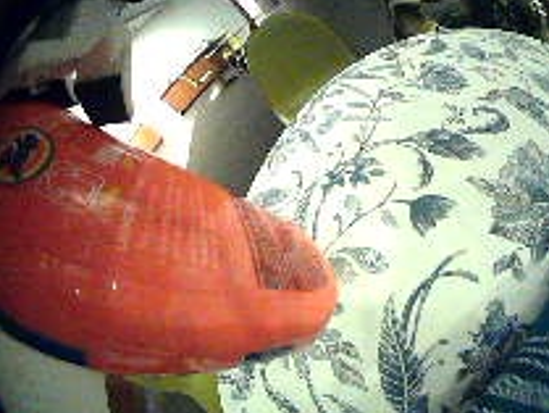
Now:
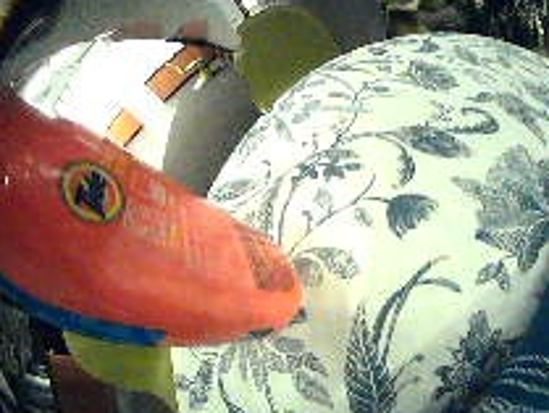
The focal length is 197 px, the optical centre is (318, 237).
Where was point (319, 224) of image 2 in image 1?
[349, 227]
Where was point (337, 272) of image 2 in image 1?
[368, 268]
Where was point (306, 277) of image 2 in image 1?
[340, 274]
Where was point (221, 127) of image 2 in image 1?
[243, 136]
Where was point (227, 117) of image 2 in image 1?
[247, 126]
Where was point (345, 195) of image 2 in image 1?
[371, 200]
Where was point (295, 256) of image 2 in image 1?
[329, 255]
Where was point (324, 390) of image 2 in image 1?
[359, 374]
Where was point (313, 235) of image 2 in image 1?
[345, 236]
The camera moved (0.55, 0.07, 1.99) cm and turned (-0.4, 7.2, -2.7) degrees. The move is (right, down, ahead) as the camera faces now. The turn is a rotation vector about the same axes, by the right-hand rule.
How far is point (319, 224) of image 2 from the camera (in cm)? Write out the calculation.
Match in image 1: (349, 227)
Lens distortion: small
Without the rotation = (349, 227) rotated by (0.4, -7.2, 2.7) degrees = (324, 227)
Parallax in x = 324 - 319 = 5 px, too small to triangulate
Depth by eye ≈ 15.0 cm
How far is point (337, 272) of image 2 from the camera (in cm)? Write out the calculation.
Match in image 1: (368, 268)
Lens distortion: small
Without the rotation = (368, 268) rotated by (0.4, -7.2, 2.7) degrees = (341, 268)
Parallax in x = 341 - 337 = 4 px, too small to triangulate
Depth by eye ≈ 13.4 cm
